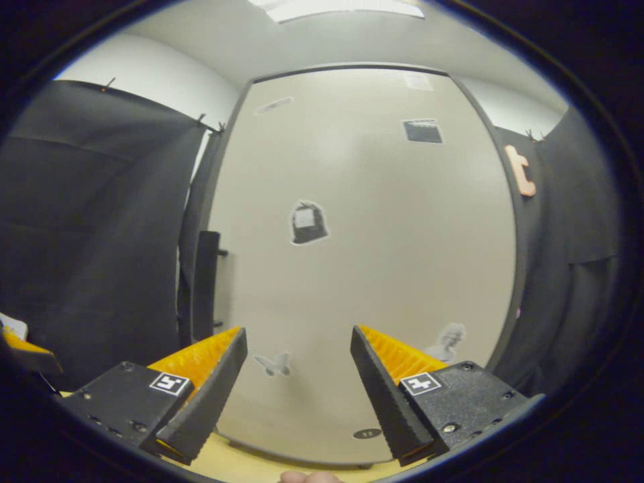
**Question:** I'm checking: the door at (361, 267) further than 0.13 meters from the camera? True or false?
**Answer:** True

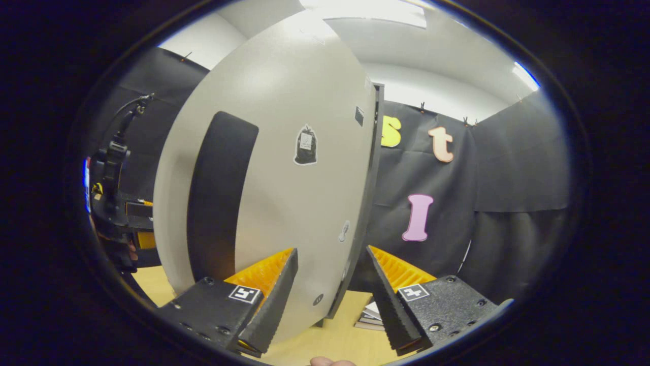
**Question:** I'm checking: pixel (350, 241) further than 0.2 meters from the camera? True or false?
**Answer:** True

